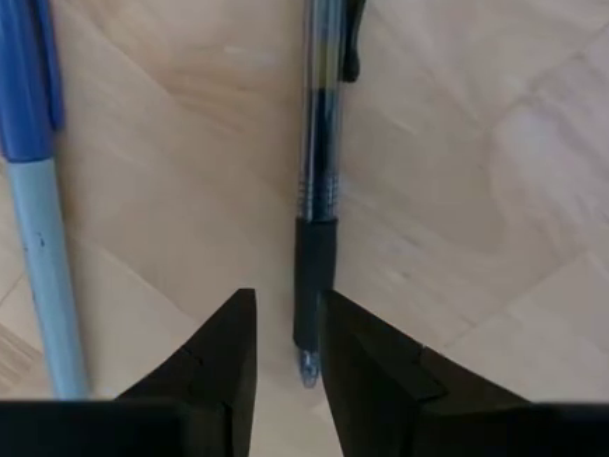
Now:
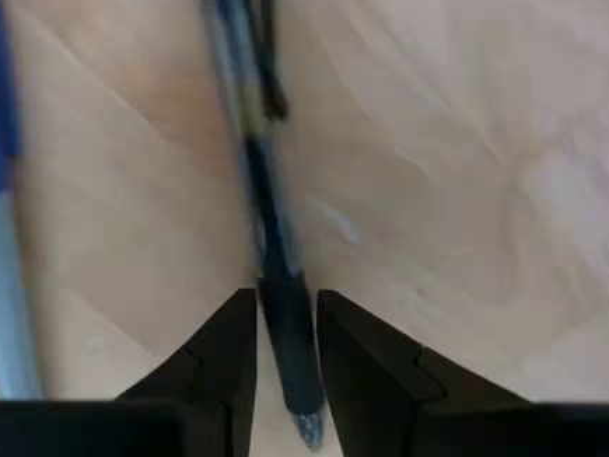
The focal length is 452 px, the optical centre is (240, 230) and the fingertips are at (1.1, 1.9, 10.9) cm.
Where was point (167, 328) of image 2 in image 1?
[193, 279]
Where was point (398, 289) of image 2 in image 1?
[393, 238]
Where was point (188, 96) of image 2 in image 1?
[202, 70]
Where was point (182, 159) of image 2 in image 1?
[198, 125]
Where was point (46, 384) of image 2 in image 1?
[85, 334]
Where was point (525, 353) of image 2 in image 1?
[509, 297]
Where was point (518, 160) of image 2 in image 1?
[492, 119]
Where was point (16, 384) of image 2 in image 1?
[59, 334]
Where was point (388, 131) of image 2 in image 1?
[376, 95]
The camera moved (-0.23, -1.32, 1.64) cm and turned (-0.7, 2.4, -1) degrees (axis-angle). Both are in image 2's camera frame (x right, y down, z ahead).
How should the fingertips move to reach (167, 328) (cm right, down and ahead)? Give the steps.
In image 1: (193, 279)
Lens distortion: small
Without the rotation = (193, 279) rotated by (0.7, -2.4, 1) degrees = (173, 273)
Disparity in y = 273 - 328 = -55 px
Pixels from centre = 273 - 230 = 43 px
Depth = (focal length * move down - pixels from centre * move ahead) / disparity = (452 * (-1.32) - 43 * 1.64) / (-55) = (-596.64 - 70.52) / (-55) = -667.16 / (-55) = 12.1 cm
Right of the camera = (x - centre x) * depth / focal length = (167 - 240) * 12.1 / 452 = -2.0 cm
Down from the camera = (y - centre y) * depth / focal length = (328 - 230) * 12.1 / 452 = 2.6 cm
Offset = (right, down, depth) - fingertips = (-2.0, 2.6, 12.1) - (1.1, 1.9, 10.9) = (-3.1, 0.7, 1.2) cm
Is that point where the fingertips would close? maybe
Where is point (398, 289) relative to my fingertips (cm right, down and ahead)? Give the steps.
In image 1: (393, 238)
Lens distortion: small
Without the rotation = (393, 238) rotated by (0.7, -2.4, 1) degrees = (372, 235)
Disparity in y = 235 - 289 = -54 px
Pixels from centre = 235 - 230 = 5 px
Depth = (focal length * move down - pixels from centre * move ahead) / disparity = (452 * (-1.32) - 5 * 1.64) / (-54) = (-596.64 - 8.2) / (-54) = -604.84 / (-54) = 11.2 cm
Right of the camera = (x - centre x) * depth / focal length = (398 - 240) * 11.2 / 452 = 3.9 cm
Down from the camera = (y - centre y) * depth / focal length = (289 - 230) * 11.2 / 452 = 1.5 cm
Offset = (right, down, depth) - fingertips = (3.9, 1.5, 11.2) - (1.1, 1.9, 10.9) = (2.8, -0.4, 0.3) cm
Is that point where the fingertips would close? maybe
